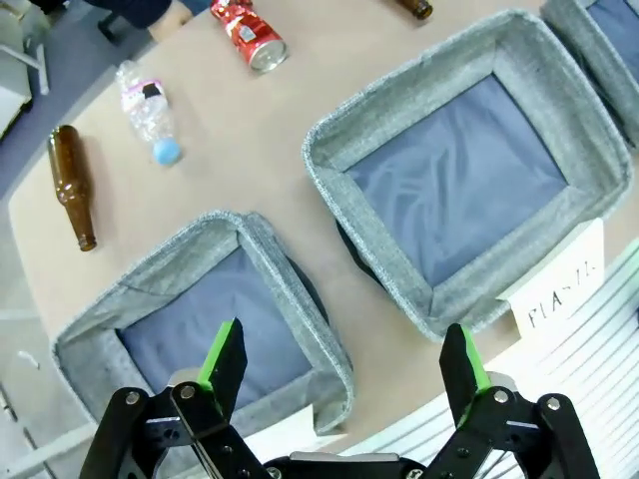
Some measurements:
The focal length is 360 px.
1. distance camera pixel (8, 249)
Reply in plain English.
It's roughly 142.9 centimeters from the lens.
2. Along the viewing direction, how far away is pixel (199, 276)? Reply in plain English.
Estimated at 40.9 centimeters.
3. Pixel (138, 193) vs pixel (137, 291), which is nearer the lens? Reply in plain English.
Pixel (137, 291), I think.
4. Assess if pixel (37, 405) is at a larger distance from the camera than pixel (416, 99). Yes or no?
yes
